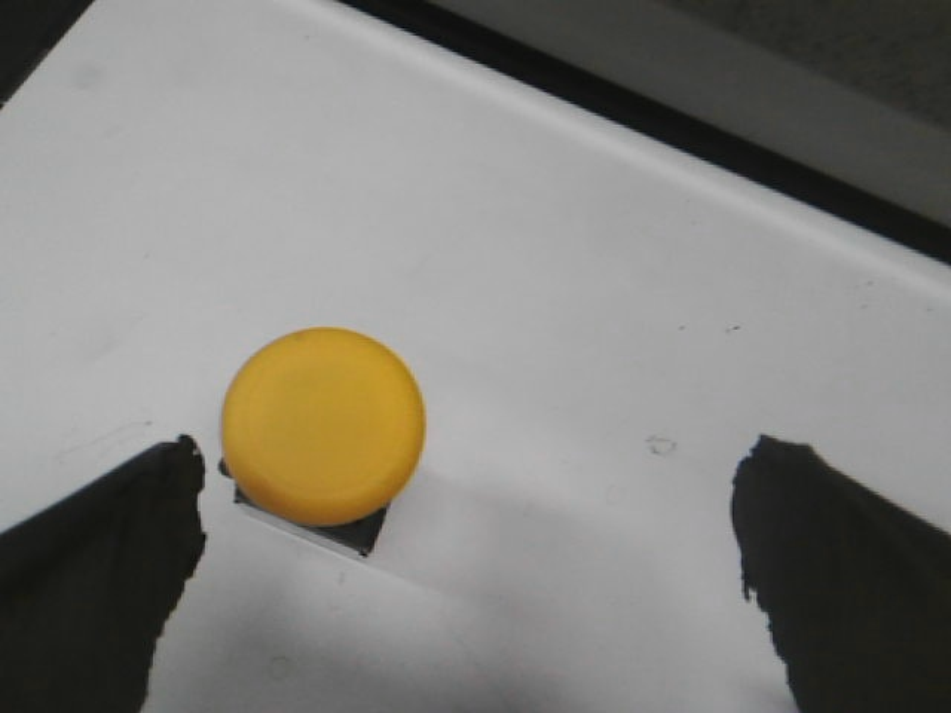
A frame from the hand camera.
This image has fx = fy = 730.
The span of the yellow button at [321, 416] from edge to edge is 3.7 cm.
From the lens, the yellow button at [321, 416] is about 13.8 cm away.
